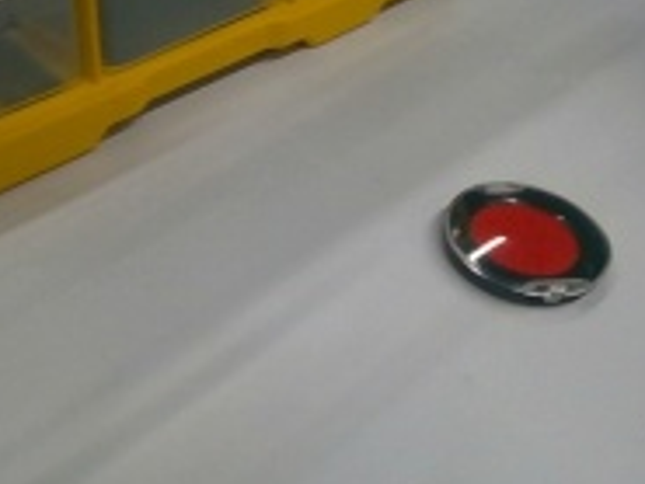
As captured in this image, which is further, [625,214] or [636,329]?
[625,214]

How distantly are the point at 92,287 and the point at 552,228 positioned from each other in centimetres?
17.7

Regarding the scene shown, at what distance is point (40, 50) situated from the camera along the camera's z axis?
290 millimetres

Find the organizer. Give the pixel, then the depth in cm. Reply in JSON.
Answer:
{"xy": [12, 40], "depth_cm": 27.8}

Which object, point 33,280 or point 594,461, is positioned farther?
point 33,280

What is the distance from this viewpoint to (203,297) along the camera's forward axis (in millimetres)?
270

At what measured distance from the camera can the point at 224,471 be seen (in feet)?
0.727

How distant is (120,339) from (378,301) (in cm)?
9.3

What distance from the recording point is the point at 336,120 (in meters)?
0.361

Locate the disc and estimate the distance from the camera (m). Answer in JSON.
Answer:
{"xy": [528, 245], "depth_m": 0.297}

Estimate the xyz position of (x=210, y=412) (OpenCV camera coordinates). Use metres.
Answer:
(-0.035, 0.054, 0.235)

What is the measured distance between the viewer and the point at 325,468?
227mm

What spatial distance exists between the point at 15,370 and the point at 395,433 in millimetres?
123

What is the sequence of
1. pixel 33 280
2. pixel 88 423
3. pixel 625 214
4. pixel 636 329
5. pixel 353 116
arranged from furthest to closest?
pixel 353 116 → pixel 625 214 → pixel 636 329 → pixel 33 280 → pixel 88 423

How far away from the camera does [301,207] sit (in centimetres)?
31.2

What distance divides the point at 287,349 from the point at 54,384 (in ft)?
0.256

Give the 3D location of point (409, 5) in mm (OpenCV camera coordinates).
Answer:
(50, -139, 455)

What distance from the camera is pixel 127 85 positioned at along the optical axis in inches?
12.66

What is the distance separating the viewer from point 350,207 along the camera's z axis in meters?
0.316
